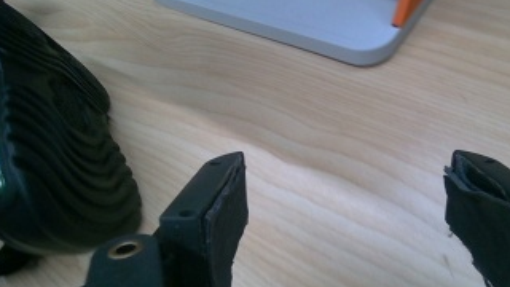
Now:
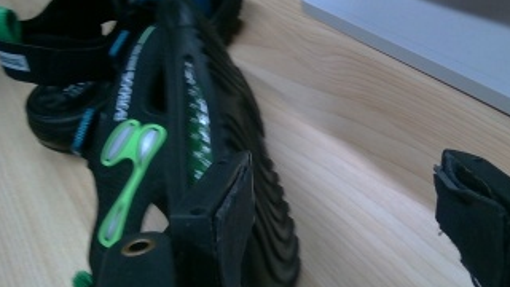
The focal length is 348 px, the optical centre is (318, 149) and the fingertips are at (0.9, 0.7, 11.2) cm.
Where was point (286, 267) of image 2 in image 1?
[105, 211]
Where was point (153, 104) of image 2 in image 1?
out of view
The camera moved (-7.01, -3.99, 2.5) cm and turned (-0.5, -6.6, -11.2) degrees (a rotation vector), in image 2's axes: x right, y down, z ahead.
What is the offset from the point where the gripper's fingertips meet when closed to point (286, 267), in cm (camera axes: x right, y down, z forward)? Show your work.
In image 1: (105, 211)
Lens distortion: small
Corrected for the turn = (105, 211) rotated by (0.5, 6.6, 11.2) degrees = (150, 168)
Parallax in x = 150 - 286 = -136 px
Pixels from centre = 150 - 318 = -168 px
Depth = (focal length × move right - pixels from centre × move ahead) / parallax = (348 × (-7.01) - (-168) × 2.5) / (-136) = (-2439.48 - (-420)) / (-136) = -2019.48 / (-136) = 14.8 cm
Right of the camera = (x - centre x) × depth / focal length = (286 - 318) × 14.8 / 348 = -1.4 cm
Down from the camera = (y - centre y) × depth / focal length = (267 - 149) × 14.8 / 348 = 5.0 cm
Offset = (right, down, depth) - fingertips = (-1.4, 5.0, 14.8) - (0.9, 0.7, 11.2) = (-2.3, 4.3, 3.6) cm
If I closed now, would that point be between the fingertips? no
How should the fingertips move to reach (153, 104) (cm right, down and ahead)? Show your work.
In image 1: out of view, so can't triangulate
Depth by eye ≈ 15.4 cm
Right of the camera = (x - centre x) × depth / focal length = (153 - 318) × 15.4 / 348 = -7.3 cm
Down from the camera = (y - centre y) × depth / focal length = (104 - 149) × 15.4 / 348 = -2.0 cm
Offset = (right, down, depth) - fingertips = (-7.3, -2.0, 15.4) - (0.9, 0.7, 11.2) = (-8.2, -2.7, 4.2) cm
If I closed now, would that point be between the fingertips? no
